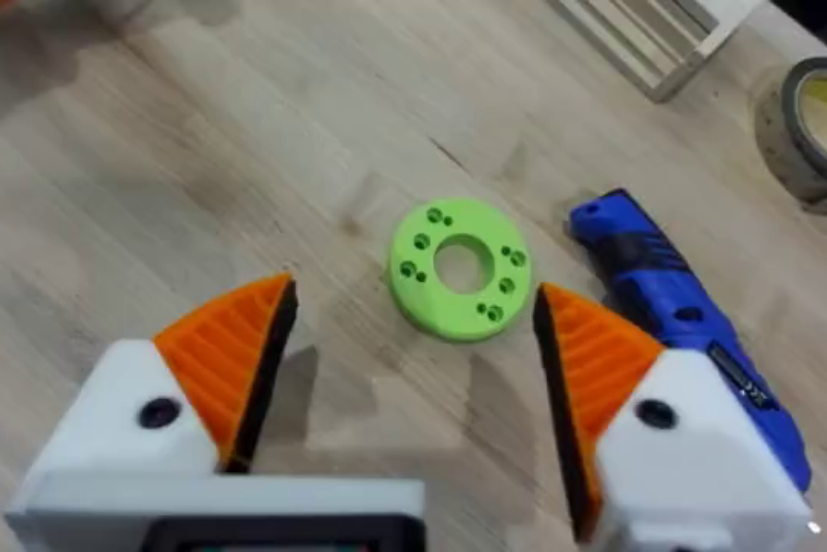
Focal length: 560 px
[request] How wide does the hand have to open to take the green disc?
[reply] 8.7 cm
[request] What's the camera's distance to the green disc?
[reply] 32.4 cm
